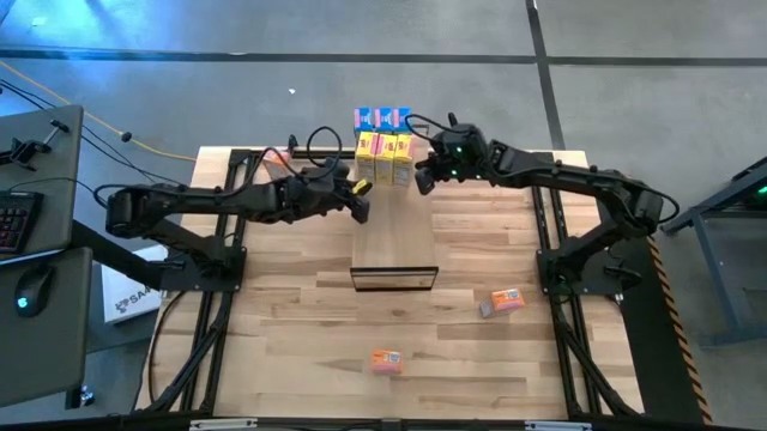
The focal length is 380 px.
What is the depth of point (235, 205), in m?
0.720
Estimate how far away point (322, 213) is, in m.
0.824
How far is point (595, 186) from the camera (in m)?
0.676
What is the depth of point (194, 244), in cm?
85.0
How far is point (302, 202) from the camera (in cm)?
74.7
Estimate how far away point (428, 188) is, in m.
0.848
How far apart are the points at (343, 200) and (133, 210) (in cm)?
39.3
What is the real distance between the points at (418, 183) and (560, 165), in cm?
28.7
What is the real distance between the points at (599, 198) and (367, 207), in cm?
43.8
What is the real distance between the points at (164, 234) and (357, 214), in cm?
38.8
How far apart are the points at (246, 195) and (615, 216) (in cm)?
68.4
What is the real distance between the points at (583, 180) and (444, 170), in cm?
28.9
